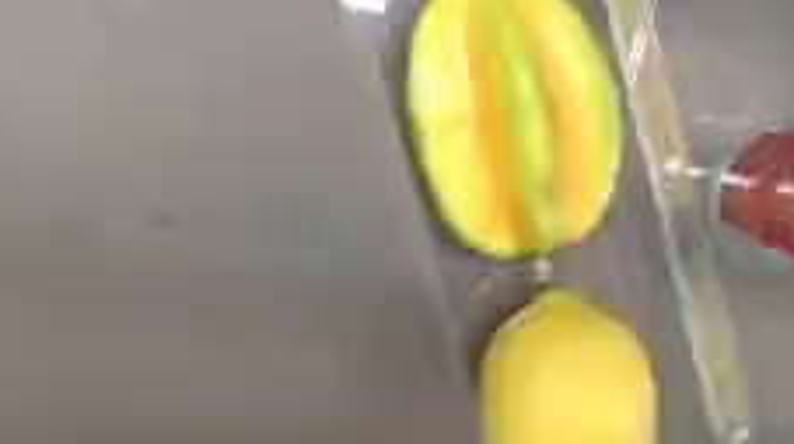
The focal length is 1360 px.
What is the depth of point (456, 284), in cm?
52.8
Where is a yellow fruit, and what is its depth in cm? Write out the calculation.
Location: (564, 382)
Opposite edges: (484, 409), (655, 409)
Size in the image = 655 - 484 = 171 px
Actual size ~ 6.0 cm
Depth = focal length * actual size / size in the image = 1360 * 6.0 / 171 = 47.7 cm
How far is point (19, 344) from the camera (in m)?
0.529
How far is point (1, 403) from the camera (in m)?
0.532
